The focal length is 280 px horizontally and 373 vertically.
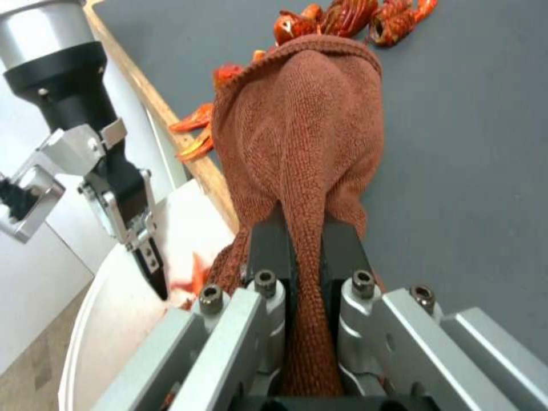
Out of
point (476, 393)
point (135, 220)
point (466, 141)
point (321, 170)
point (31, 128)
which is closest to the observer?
point (476, 393)

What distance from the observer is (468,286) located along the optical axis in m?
0.13

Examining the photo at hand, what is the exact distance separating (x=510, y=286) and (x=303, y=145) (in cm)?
11.1

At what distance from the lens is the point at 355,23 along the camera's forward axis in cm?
25.1

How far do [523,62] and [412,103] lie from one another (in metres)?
0.10

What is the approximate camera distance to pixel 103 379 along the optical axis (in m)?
0.23

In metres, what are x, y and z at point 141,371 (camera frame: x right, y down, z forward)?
(-0.030, 0.028, 0.062)

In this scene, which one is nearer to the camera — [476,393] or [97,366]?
[476,393]

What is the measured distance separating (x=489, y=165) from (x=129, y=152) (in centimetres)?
101.3

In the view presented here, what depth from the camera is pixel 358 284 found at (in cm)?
8.5

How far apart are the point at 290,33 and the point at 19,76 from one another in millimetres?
208

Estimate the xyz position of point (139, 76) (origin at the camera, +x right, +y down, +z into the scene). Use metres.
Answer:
(-0.141, -0.104, 0.290)

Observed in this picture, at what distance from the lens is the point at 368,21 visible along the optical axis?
0.26 m

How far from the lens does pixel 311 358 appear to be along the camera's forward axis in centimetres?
9.2

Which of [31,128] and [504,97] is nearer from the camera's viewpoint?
[504,97]

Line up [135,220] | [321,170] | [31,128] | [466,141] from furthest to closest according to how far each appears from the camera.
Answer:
[31,128], [135,220], [466,141], [321,170]

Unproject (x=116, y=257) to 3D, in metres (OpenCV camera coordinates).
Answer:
(-0.152, 0.036, 0.267)

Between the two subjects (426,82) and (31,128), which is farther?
(31,128)

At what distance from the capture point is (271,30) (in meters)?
0.30

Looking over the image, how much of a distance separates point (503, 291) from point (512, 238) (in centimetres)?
2.7

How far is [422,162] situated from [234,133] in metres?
0.12

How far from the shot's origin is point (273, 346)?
0.09 meters

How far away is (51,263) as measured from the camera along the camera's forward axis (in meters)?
0.86
